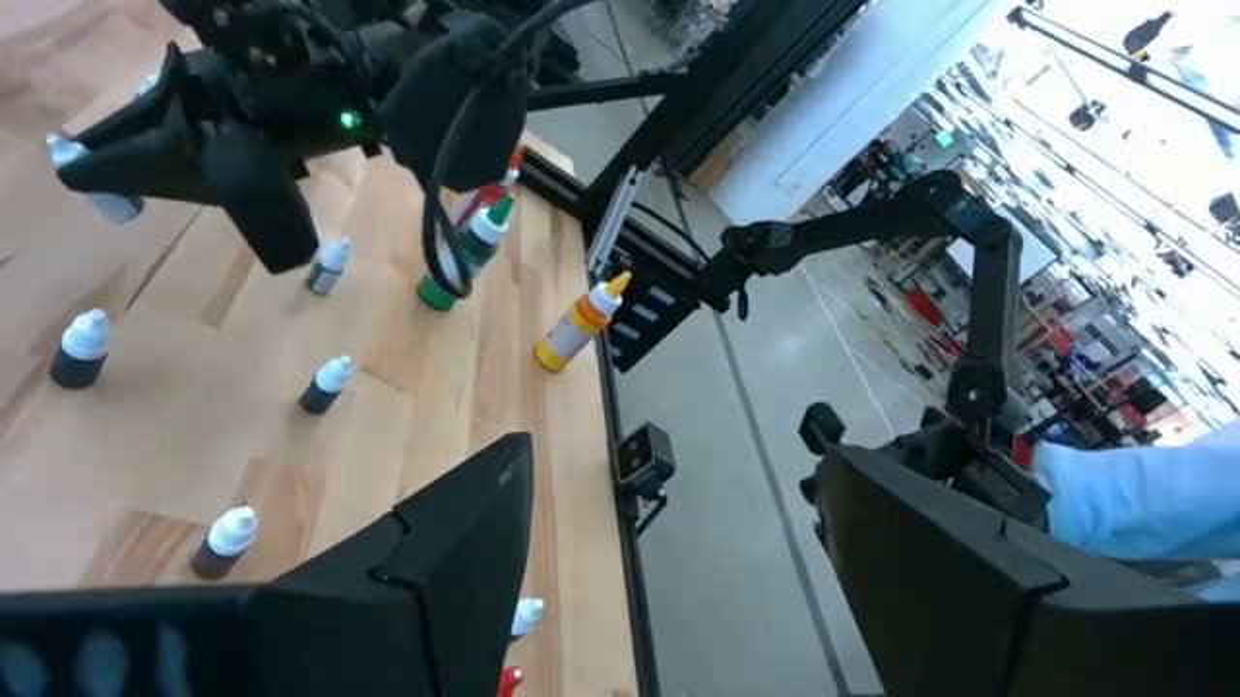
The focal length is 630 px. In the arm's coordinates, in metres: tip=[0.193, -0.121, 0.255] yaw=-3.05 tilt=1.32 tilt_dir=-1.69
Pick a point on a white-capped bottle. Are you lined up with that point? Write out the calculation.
White-capped bottle: pixel (80, 359)
Going straight down, the gripper lands: below the picture
Offset right in the picture ≈ -0.142 m
Offset up in the picture ≈ 0.154 m
Picture right, in the arm's axes = (cos(yaw), sin(yaw)) = (cos(-3.05), sin(-3.05)) = (-0.996, -0.091)
Picture up, in the arm's axes = (-sin(yaw), cos(yaw)) = (0.091, -0.996)
Move = offset right × picture right + offset up × picture up = -0.142 × (-0.996, -0.091) + 0.154 × (0.091, -0.996) = (0.155, -0.140) m
Goal = tip + move = (0.193, -0.121) + (0.155, -0.140) = (0.348, -0.261) m
Length of the move = √(0.155² + (-0.140)²) = 0.209 m
Lined up (within 0.02 m)? 0.209 ≥ 0.02, so no
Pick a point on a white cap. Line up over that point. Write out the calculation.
White cap: pixel (235, 529)
Going straight down, the gripper lands: below the picture
Offset right in the picture ≈ -0.045 m
Offset up in the picture ≈ 0.096 m
Picture right, in the arm's axes = (cos(yaw), sin(yaw)) = (cos(-3.05), sin(-3.05)) = (-0.996, -0.091)
Picture up, in the arm's axes = (-sin(yaw), cos(yaw)) = (0.091, -0.996)
Move = offset right × picture right + offset up × picture up = -0.045 × (-0.996, -0.091) + 0.096 × (0.091, -0.996) = (0.054, -0.092) m
Goal = tip + move = (0.193, -0.121) + (0.054, -0.092) = (0.247, -0.213) m
Length of the move = √(0.054² + (-0.092)²) = 0.107 m
Lined up to begin with (within 0.02 m)? 0.107 ≥ 0.02, so no
